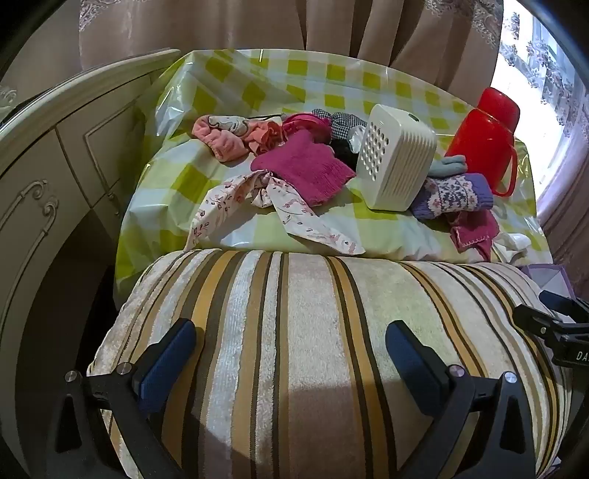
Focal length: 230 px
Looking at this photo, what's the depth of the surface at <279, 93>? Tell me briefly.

The surface at <279, 93> sits 17.8in from the camera.

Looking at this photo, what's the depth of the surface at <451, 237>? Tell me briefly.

The surface at <451, 237> sits 9.8in from the camera.

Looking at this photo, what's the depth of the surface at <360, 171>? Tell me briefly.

The surface at <360, 171> sits 11.0in from the camera.

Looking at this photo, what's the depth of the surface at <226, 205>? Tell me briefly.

The surface at <226, 205> sits 8.4in from the camera.

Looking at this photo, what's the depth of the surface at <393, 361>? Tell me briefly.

The surface at <393, 361> sits 3.8in from the camera.

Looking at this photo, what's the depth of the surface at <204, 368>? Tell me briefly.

The surface at <204, 368> sits 3.8in from the camera.

